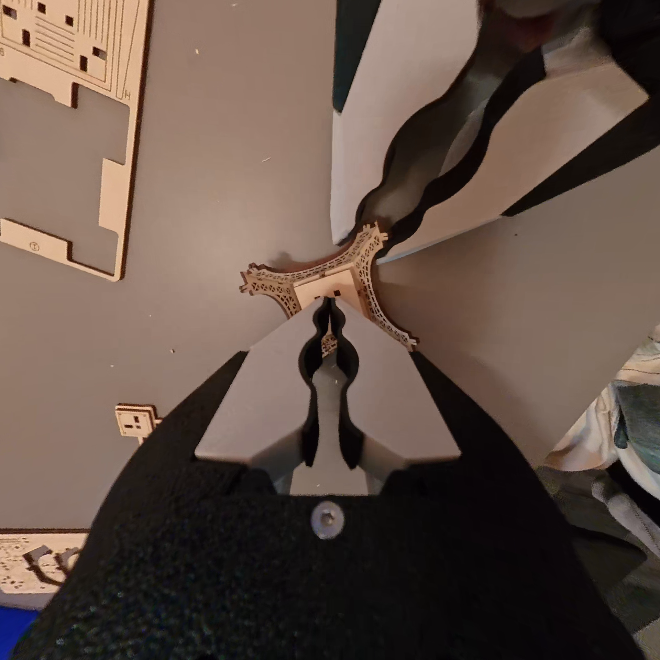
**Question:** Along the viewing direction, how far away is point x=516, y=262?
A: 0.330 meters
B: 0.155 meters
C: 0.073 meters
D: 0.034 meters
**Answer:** B

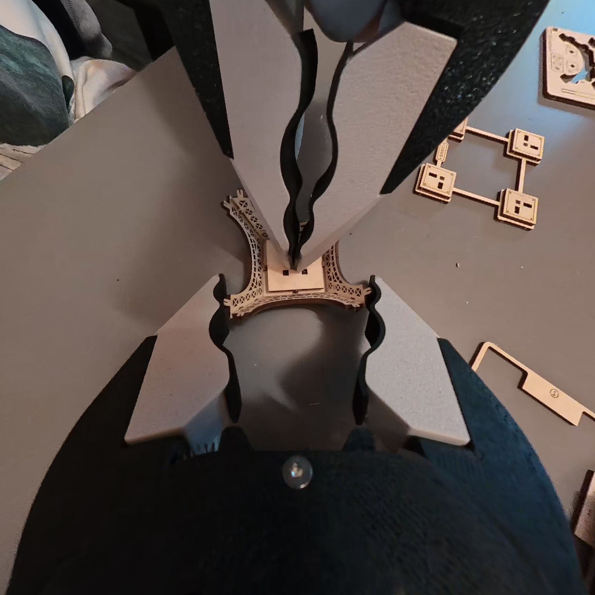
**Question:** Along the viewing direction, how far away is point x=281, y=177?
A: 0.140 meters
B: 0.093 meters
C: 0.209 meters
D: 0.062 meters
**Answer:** B

